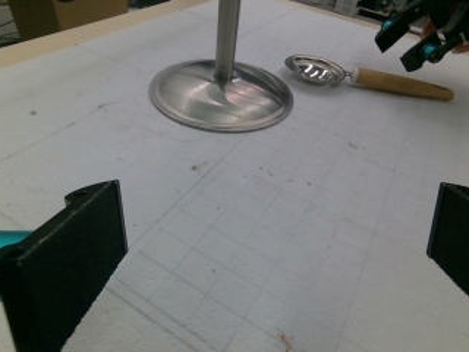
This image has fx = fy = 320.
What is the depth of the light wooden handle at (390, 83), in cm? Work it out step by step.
Physical size ≈ 13.0 cm
Opposite edges: (350, 75), (454, 96)
Apparent size = √((454 − 350)² + (96 − 75)²) = 106 px
Depth = focal length × physical size ÷ apparent size = 320 × 13.0 ÷ 106 = 39.2 cm
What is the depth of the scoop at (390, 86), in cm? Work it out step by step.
Physical size ≈ 20.5 cm
Opposite edges: (284, 62), (449, 100)
Apparent size = √((449 − 284)² + (100 − 62)²) = 169 px
Depth = focal length × physical size ÷ apparent size = 320 × 20.5 ÷ 169 = 38.8 cm
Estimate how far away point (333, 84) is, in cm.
38.2
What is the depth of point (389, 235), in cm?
21.9
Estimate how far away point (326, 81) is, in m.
0.37
